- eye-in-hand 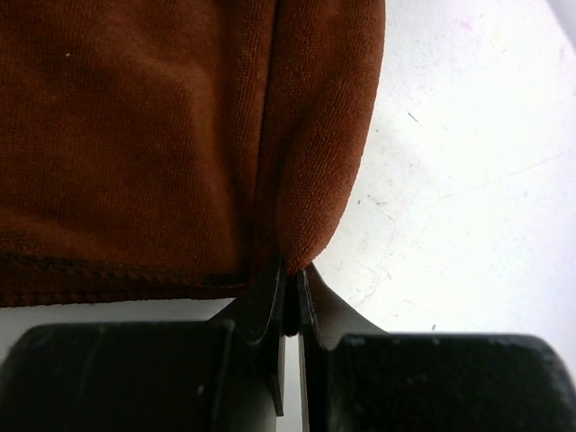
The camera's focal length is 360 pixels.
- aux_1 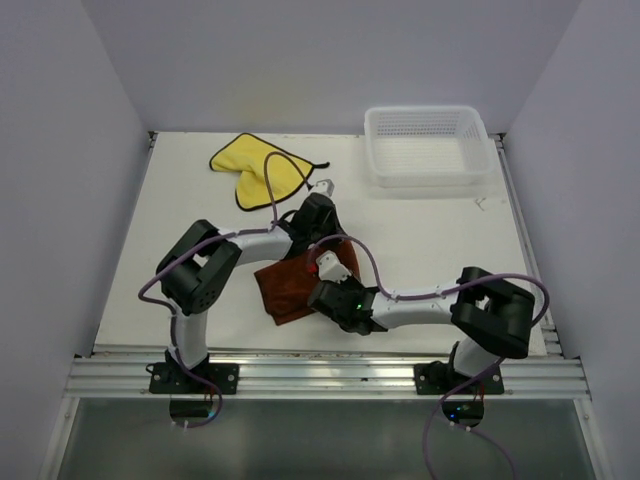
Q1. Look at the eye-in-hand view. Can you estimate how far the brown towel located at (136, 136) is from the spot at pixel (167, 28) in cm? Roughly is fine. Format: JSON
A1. {"result_cm": 4}

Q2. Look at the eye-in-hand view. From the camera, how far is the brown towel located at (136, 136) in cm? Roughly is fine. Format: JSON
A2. {"result_cm": 13}

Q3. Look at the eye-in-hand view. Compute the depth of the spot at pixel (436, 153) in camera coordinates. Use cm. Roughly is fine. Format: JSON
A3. {"result_cm": 23}

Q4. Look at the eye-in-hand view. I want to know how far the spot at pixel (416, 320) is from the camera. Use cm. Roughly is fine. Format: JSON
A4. {"result_cm": 24}

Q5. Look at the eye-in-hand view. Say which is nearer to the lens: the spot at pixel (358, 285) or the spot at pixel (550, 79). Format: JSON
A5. {"result": "spot at pixel (358, 285)"}

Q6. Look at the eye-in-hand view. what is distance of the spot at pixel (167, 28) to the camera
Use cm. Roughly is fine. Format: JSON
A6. {"result_cm": 14}

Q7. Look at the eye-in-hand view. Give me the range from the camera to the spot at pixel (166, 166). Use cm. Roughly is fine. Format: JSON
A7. {"result_cm": 14}

